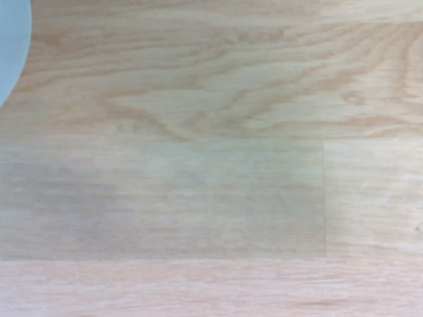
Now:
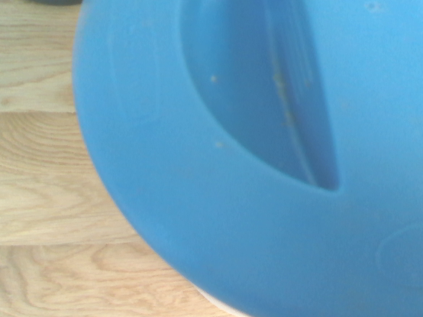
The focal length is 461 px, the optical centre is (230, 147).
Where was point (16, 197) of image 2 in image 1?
out of view
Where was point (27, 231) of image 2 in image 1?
out of view
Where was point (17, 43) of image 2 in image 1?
out of view
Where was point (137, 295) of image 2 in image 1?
out of view
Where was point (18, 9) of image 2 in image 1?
out of view
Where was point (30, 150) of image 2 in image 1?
out of view
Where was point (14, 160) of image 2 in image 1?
out of view
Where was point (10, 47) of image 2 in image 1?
out of view
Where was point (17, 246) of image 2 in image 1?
out of view
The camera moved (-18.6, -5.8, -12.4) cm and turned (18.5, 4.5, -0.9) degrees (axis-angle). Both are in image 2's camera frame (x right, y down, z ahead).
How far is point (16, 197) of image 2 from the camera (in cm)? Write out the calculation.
In image 1: out of view, so can't triangulate
Depth ≈ 34.2 cm
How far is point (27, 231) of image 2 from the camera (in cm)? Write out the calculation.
In image 1: out of view, so can't triangulate
Depth ≈ 33.4 cm
